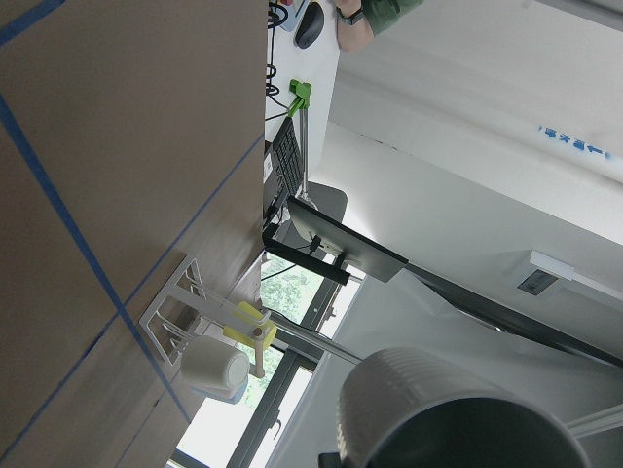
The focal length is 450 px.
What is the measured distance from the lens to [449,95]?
241.6 centimetres

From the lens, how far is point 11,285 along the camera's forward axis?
1.311 feet

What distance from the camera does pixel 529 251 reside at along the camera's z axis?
251.6 cm

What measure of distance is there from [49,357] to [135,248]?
0.156 meters

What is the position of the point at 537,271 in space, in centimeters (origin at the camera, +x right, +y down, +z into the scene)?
(124.5, 19.3, 249.4)

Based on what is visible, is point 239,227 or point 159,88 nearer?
point 159,88

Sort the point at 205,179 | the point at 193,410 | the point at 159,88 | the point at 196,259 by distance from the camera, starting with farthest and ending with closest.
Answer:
the point at 193,410 → the point at 196,259 → the point at 205,179 → the point at 159,88

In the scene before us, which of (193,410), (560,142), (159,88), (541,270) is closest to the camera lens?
(159,88)

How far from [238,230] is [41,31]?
0.620 m

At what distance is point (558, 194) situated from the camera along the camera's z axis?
2318 mm

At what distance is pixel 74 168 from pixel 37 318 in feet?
0.529

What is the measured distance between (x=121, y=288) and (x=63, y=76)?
0.999 feet

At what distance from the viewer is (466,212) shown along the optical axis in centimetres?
250.2

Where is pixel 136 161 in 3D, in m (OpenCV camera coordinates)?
(-0.192, -0.083, 0.497)

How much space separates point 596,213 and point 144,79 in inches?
95.75

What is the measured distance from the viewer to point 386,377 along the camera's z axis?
0.727 feet

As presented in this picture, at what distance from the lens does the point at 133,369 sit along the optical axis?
73.5cm

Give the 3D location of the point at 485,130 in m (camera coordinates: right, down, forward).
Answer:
(0.933, -0.573, 2.439)

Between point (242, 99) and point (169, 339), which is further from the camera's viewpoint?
point (169, 339)

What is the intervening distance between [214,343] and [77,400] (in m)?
0.193

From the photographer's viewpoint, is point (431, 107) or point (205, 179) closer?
point (205, 179)

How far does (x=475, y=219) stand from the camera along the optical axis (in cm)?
251.8

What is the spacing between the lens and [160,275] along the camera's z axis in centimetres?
67.7
